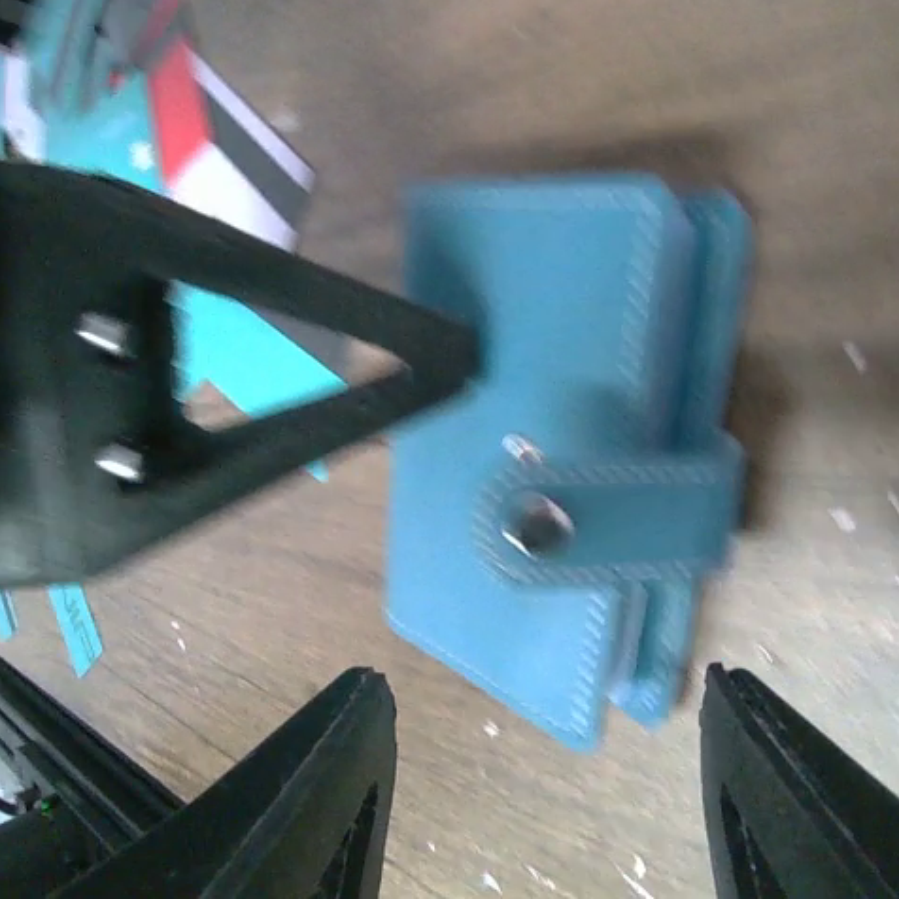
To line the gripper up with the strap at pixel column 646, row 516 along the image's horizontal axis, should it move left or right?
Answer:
right
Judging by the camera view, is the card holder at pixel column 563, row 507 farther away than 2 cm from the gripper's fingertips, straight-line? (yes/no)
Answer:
yes
